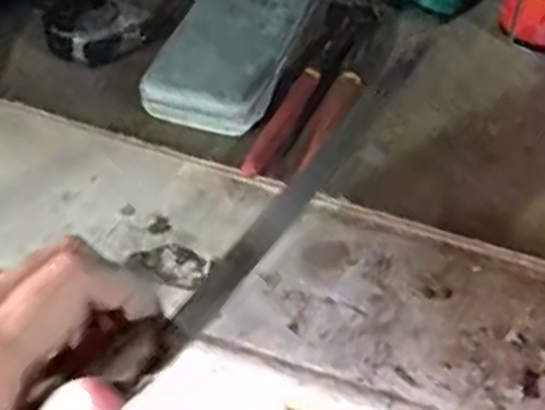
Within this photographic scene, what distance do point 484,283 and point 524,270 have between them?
0.030 metres

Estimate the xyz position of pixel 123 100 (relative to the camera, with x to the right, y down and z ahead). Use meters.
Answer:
(-0.113, -0.079, 0.577)

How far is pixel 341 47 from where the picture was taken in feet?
1.958

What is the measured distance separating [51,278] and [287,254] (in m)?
0.246

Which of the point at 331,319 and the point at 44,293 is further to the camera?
the point at 331,319

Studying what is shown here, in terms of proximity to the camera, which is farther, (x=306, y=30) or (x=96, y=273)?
(x=306, y=30)

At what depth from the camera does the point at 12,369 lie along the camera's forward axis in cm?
23.9

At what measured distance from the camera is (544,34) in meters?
0.590

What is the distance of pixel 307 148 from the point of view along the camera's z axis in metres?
0.534

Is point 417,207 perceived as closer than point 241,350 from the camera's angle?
No

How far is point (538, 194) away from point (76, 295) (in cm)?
36.8

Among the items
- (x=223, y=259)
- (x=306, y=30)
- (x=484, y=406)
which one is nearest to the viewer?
(x=484, y=406)

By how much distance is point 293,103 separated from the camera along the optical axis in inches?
21.85

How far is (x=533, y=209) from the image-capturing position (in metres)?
0.510

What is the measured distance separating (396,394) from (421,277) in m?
0.085

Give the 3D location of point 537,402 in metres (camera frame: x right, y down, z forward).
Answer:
(0.147, 0.110, 0.417)

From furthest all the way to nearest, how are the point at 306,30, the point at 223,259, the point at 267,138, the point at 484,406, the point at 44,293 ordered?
the point at 306,30
the point at 267,138
the point at 223,259
the point at 484,406
the point at 44,293

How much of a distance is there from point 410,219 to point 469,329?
91mm

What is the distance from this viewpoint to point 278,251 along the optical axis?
1.580ft

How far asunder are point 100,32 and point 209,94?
116 mm

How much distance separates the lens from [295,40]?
0.591 meters

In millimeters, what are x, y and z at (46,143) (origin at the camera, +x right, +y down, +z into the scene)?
(-161, -44, 548)

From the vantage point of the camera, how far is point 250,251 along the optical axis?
18.99 inches
